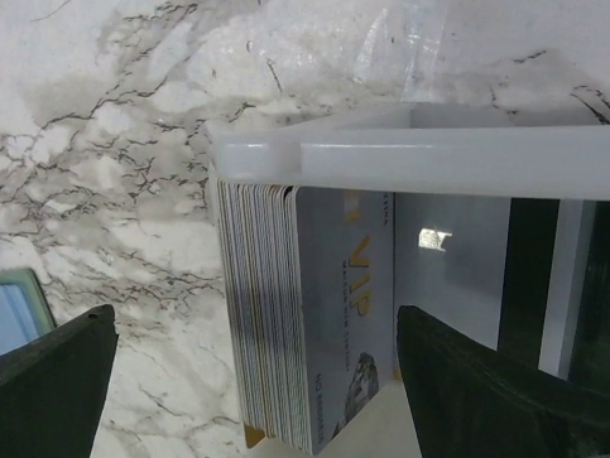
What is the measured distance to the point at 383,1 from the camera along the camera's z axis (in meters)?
0.158

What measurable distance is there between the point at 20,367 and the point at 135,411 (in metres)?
0.208

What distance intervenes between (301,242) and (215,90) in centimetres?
9.4

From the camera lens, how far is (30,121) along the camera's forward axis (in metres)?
0.243

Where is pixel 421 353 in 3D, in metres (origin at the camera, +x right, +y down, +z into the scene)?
(0.029, 0.031, 0.125)

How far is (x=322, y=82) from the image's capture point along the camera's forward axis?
0.174 meters

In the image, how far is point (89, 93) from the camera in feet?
0.726

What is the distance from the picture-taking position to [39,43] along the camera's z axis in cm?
22.5

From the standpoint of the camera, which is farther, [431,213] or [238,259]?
[431,213]

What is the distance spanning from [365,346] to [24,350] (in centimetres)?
10.3

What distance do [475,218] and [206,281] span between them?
0.120 m

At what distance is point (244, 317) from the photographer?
0.459ft

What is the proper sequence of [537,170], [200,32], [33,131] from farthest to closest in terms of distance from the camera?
[33,131]
[200,32]
[537,170]

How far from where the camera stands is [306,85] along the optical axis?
17.6 cm

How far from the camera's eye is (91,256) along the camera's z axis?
254 mm

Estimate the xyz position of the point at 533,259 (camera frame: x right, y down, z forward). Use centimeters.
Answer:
(7.1, 1.0, 15.7)

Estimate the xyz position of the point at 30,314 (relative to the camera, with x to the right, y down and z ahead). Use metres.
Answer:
(-0.165, 0.051, 0.284)

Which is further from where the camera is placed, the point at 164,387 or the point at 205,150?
the point at 164,387

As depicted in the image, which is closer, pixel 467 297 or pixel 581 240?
pixel 581 240

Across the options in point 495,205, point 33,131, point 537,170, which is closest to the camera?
point 537,170

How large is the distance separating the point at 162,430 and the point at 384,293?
175 mm

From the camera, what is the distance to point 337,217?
13.9 cm

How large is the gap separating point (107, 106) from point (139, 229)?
0.057 metres
